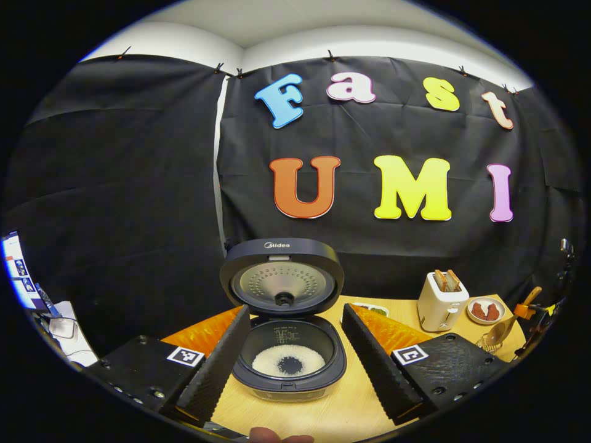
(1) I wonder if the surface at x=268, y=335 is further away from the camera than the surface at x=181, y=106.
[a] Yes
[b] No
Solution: [b] No
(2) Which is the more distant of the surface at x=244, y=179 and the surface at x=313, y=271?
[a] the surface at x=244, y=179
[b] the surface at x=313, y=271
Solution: [a] the surface at x=244, y=179
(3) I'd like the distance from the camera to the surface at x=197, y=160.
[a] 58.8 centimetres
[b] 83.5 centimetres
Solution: [b] 83.5 centimetres
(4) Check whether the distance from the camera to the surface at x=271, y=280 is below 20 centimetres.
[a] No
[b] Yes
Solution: [a] No
